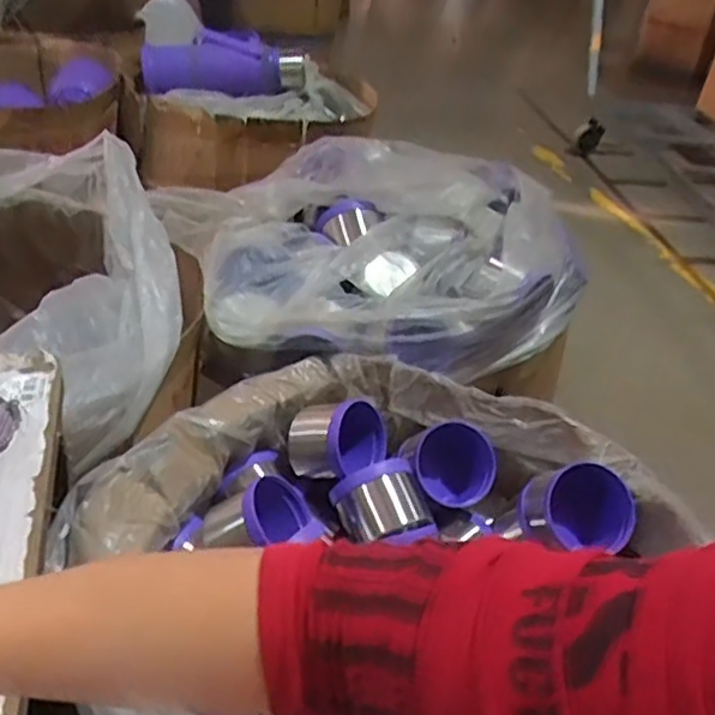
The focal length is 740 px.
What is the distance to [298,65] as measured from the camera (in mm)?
1877

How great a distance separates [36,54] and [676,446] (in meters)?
1.96

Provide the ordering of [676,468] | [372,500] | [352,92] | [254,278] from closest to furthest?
[372,500], [254,278], [676,468], [352,92]

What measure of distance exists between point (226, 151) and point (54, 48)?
0.73m

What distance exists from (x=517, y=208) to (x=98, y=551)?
803 millimetres

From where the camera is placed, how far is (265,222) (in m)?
1.21

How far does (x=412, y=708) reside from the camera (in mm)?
287

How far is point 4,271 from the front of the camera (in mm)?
1232

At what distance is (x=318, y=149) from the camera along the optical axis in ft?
4.29

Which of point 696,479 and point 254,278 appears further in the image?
point 696,479

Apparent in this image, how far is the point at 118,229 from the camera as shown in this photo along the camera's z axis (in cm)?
105.3

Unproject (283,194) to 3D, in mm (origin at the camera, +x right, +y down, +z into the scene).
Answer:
(-119, -262, 1188)

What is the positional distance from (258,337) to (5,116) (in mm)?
994

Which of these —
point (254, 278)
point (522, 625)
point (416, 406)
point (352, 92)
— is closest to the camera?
point (522, 625)

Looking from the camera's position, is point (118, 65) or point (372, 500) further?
point (118, 65)

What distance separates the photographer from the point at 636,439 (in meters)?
1.66

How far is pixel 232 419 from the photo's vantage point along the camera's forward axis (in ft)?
2.90

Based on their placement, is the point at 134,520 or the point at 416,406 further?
the point at 416,406

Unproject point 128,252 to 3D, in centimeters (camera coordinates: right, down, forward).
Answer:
(-31.4, -14.4, 101.3)

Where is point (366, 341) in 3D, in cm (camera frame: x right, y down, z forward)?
(1.2, -2.1, 97.4)

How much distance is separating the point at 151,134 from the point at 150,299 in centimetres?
92.8

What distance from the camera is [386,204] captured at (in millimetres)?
1144

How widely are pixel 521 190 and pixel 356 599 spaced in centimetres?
103.2
